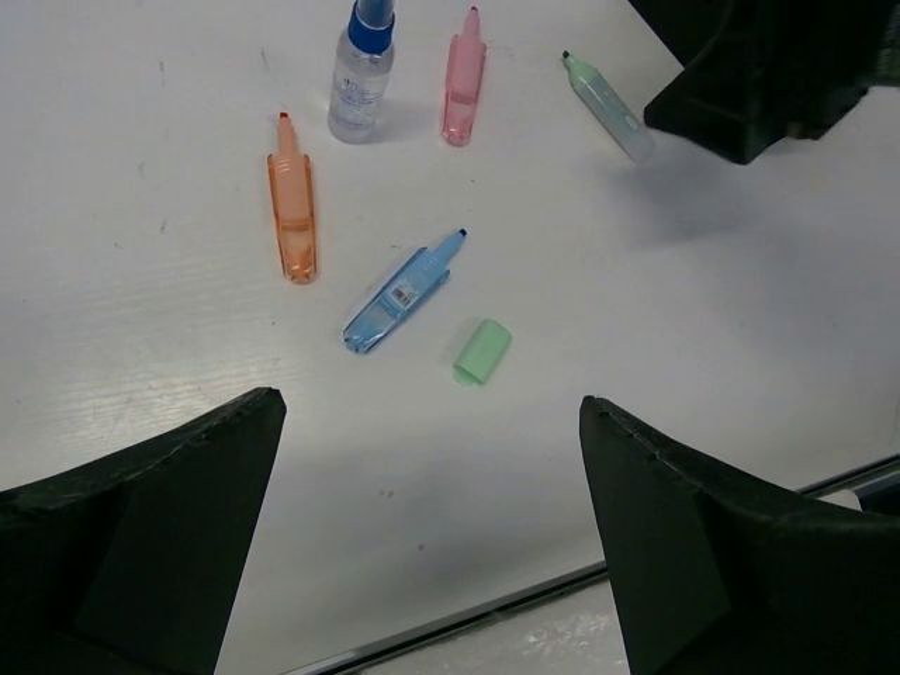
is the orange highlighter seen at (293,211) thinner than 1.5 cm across No.
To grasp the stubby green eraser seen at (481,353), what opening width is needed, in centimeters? 2.4 cm.
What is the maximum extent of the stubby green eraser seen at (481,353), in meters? 0.043 m.
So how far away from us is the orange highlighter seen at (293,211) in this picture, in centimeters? 34.3 cm.
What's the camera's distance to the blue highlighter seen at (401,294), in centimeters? 35.3 cm.
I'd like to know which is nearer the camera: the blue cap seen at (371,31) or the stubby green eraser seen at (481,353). The blue cap.
